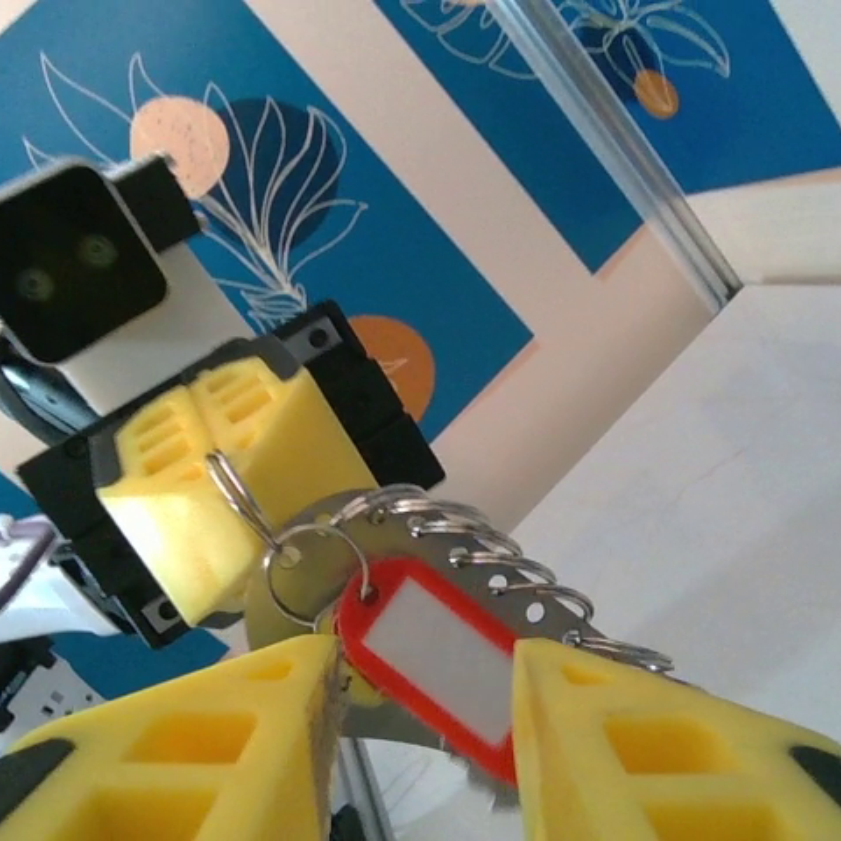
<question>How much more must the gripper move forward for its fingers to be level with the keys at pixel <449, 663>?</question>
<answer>1.2 centimeters</answer>
